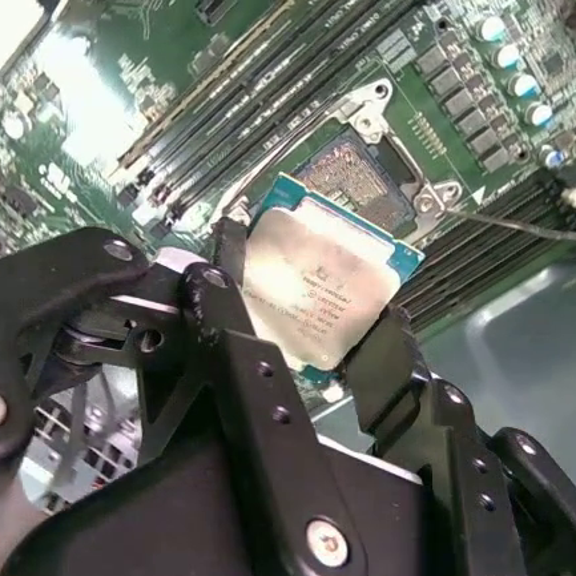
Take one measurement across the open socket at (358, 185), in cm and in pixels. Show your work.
Real size ≈ 5.3 cm
Edge pixels: (319, 151), (402, 225)
Size in the image = √((402 - 319)² + (225 - 151)²) = 111 px
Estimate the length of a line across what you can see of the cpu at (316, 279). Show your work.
Real size ≈ 4.3 cm
Edge pixels: (246, 239), (378, 316)
Size in the image = √((378 - 246)² + (316 - 239)²) = 153 px
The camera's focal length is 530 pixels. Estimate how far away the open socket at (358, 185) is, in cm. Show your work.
Depth = focal length · real size / size in the image = 530 · 5.3 / 111 = 25.3 cm
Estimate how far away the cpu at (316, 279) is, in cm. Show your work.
Depth = focal length · real size / size in the image = 530 · 4.3 / 153 = 14.9 cm
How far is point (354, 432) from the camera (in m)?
0.278
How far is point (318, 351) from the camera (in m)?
0.154
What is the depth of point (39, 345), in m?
0.085
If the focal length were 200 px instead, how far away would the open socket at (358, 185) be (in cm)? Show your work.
Depth = focal length · real size / size in the image = 200 · 5.3 / 111 = 9.5 cm
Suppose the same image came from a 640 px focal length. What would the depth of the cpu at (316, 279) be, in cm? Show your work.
Depth = focal length · real size / size in the image = 640 · 4.3 / 153 = 18.0 cm
